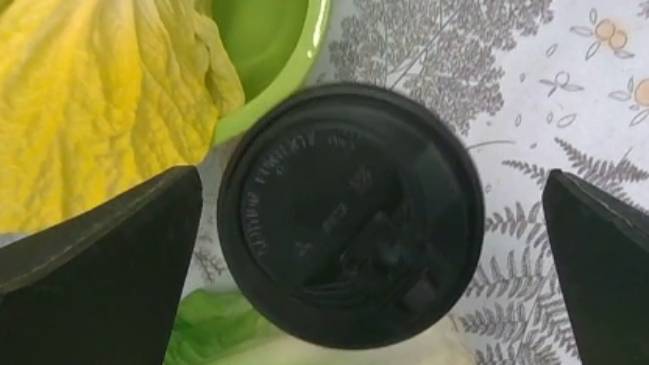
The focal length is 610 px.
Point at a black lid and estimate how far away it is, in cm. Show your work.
Pixel: (350, 209)
Opposite edges: (217, 216), (482, 216)
Apparent size = 482 - 217 = 265 px
True size ≈ 8.7 cm
Depth = focal length × true size / apparent size = 610 × 8.7 / 265 = 20.0 cm
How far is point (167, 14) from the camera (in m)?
0.233
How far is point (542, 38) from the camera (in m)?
0.302
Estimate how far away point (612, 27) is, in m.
0.299
